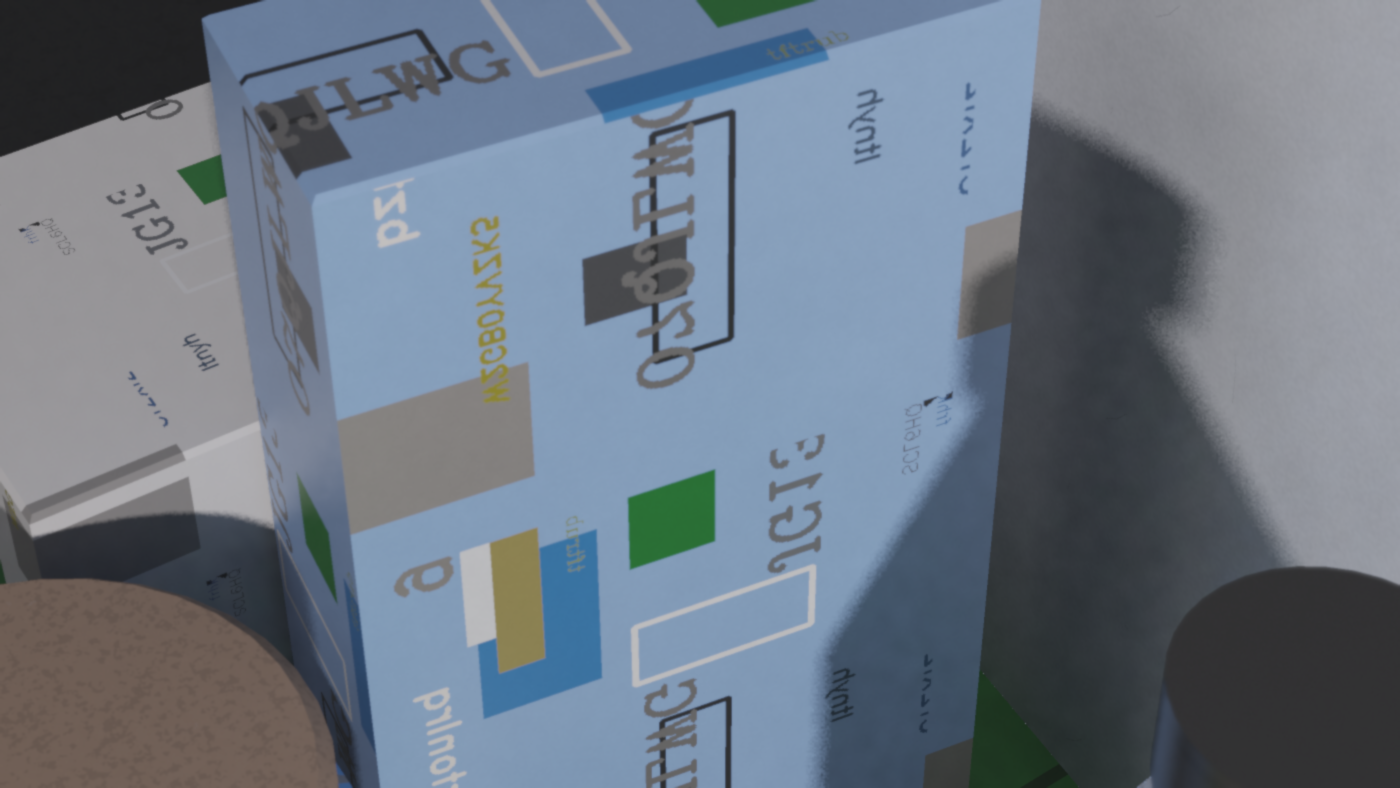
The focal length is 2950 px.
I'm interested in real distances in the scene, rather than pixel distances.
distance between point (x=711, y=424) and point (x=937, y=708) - 0.078 meters
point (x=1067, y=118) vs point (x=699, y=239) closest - point (x=699, y=239)
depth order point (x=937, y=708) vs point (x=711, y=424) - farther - point (x=937, y=708)
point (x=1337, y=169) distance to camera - 0.357 meters
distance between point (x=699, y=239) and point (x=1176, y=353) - 0.095 meters
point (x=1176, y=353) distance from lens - 0.405 meters
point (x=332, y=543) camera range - 0.356 meters
